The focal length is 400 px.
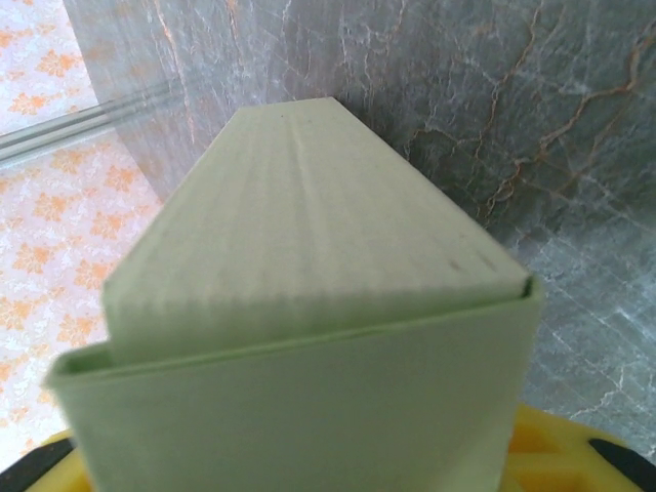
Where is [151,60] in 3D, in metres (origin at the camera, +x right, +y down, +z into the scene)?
(-0.155, -0.155, 0.339)

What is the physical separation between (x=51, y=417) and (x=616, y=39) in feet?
2.590

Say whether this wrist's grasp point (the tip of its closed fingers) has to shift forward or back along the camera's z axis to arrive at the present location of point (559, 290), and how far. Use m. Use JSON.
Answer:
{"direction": "forward", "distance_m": 0.032}

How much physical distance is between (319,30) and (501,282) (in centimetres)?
13.6

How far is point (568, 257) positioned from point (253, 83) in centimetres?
17.5

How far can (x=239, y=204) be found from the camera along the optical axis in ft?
0.245

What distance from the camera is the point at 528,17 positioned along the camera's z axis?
9.4 cm

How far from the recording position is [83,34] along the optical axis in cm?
50.8

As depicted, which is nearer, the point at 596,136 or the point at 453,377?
the point at 453,377

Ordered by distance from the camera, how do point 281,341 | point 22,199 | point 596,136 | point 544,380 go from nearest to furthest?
point 281,341 → point 596,136 → point 544,380 → point 22,199

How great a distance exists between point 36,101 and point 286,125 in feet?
2.395

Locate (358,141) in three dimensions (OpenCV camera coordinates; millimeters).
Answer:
(7, -28, 111)

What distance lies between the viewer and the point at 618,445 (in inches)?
2.40

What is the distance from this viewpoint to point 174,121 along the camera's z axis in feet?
1.232

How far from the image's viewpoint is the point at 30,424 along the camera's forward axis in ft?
1.980

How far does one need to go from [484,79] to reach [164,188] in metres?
0.564

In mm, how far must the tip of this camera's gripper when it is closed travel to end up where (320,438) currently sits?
43

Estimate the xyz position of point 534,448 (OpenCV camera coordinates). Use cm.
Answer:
(3.4, 3.5, 6.7)

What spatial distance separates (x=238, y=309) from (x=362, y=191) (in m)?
0.039

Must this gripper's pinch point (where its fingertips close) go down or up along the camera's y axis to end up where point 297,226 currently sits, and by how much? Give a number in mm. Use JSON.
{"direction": "up", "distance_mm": 38}

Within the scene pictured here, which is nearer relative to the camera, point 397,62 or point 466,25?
point 466,25

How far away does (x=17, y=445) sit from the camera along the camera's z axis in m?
0.593

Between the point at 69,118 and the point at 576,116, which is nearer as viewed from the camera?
the point at 576,116

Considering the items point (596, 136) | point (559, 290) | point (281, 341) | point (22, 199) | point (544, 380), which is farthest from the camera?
point (22, 199)

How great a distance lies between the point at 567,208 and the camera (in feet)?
0.359

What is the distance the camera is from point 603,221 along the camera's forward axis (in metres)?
0.104

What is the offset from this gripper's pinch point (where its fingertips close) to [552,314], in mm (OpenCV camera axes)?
(73, -11, 39)
